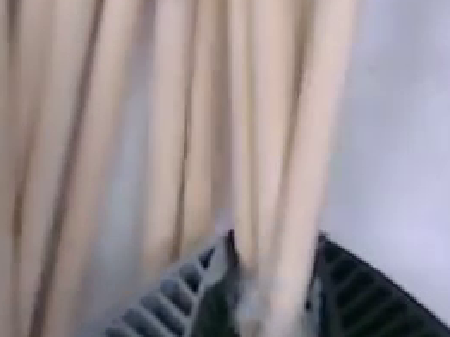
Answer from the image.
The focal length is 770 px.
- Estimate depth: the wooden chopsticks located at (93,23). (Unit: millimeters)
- 121 mm
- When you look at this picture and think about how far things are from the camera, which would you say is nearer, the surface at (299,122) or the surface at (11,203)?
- the surface at (299,122)
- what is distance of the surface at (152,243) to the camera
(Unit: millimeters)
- 135 mm
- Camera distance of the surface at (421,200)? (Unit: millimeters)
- 130 mm
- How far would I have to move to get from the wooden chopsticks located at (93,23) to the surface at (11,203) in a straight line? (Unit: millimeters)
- 38 mm
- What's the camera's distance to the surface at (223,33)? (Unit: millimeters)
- 117 mm
